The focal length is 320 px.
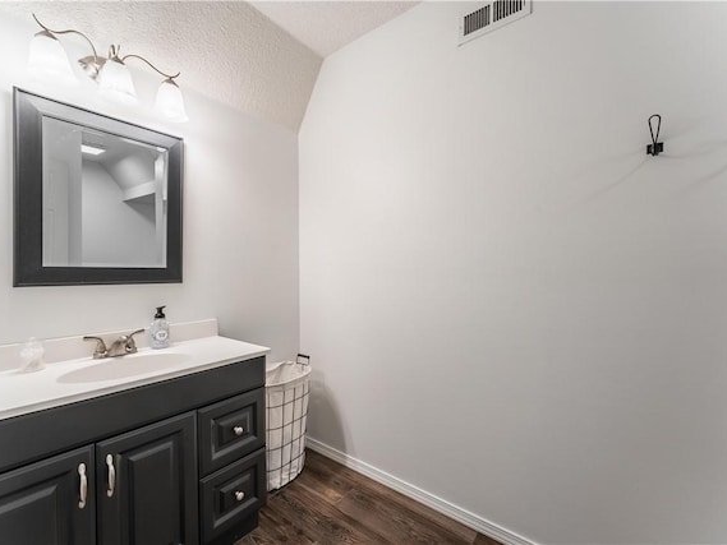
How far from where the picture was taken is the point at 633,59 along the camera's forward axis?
3.83ft

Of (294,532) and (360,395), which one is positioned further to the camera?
(360,395)

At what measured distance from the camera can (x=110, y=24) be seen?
133 cm

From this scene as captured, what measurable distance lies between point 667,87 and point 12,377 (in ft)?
8.02

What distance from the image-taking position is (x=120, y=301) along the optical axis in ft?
4.72

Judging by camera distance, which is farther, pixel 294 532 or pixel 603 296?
pixel 294 532

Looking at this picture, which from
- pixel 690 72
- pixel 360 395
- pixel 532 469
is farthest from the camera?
pixel 360 395

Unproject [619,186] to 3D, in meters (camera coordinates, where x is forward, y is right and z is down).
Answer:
(1.20, 0.91, -0.31)

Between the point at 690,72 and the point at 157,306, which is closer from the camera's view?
the point at 690,72

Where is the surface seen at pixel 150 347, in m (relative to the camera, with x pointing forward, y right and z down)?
(1.50, -1.01, 0.36)

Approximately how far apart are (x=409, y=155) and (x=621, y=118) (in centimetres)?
86

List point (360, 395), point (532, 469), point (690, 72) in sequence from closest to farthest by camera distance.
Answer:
point (690, 72) → point (532, 469) → point (360, 395)

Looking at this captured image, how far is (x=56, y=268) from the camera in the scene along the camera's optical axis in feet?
4.10

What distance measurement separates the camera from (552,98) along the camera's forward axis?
4.33ft

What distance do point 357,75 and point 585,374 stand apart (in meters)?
1.89

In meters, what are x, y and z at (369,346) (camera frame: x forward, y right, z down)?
(1.89, 0.03, 0.43)

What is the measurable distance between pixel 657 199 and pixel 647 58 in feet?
1.60

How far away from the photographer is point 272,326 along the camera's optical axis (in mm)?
2068

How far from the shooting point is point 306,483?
1.82 m

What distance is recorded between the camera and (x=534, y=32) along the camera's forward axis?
1.35 meters

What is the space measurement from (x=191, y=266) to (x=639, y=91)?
203cm

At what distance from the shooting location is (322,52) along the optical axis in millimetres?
2016

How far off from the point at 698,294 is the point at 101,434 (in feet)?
6.44
